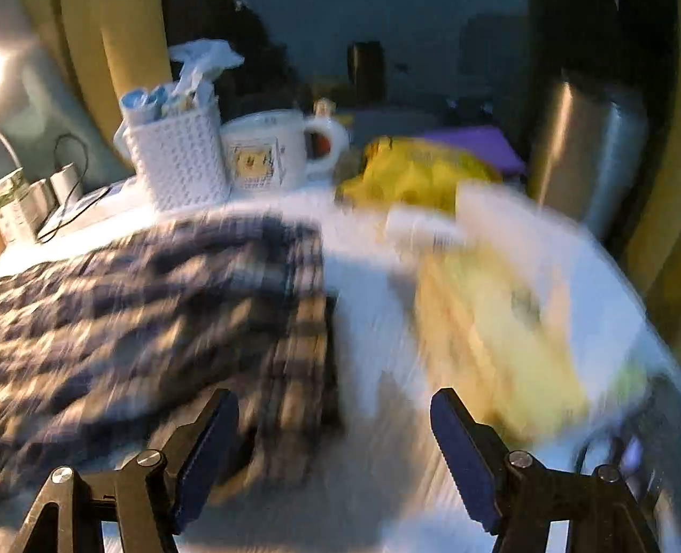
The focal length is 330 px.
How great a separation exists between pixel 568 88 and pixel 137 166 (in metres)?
0.400

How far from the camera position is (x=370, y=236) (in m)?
0.282

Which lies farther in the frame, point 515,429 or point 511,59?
point 511,59

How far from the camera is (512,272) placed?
14.2 cm

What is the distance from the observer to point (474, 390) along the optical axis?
0.425 ft

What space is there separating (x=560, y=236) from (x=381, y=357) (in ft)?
0.390

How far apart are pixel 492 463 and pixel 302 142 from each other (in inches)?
14.02

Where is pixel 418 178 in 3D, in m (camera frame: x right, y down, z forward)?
(0.063, -0.080, 0.255)

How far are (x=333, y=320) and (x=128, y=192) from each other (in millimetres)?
349

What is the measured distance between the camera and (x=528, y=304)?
13.2 cm

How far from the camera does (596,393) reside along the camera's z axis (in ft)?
0.321

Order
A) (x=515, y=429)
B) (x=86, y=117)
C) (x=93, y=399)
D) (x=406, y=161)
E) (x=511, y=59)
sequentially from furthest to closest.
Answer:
(x=511, y=59)
(x=86, y=117)
(x=406, y=161)
(x=93, y=399)
(x=515, y=429)

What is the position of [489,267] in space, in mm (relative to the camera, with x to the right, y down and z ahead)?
(74, -6, 153)

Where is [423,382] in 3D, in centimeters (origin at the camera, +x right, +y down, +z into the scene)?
(4.6, 5.8, 17.2)

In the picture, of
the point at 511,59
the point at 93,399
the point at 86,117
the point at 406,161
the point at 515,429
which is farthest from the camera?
the point at 511,59

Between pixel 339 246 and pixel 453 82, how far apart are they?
586 millimetres

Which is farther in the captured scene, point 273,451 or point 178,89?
point 178,89

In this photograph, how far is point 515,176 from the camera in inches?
14.17

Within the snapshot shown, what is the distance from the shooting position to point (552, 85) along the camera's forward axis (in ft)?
0.547

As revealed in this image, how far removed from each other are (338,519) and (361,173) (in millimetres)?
282

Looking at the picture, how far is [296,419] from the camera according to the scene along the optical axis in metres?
0.132

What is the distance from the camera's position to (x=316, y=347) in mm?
162

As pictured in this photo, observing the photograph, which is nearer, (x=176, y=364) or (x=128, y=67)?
(x=176, y=364)
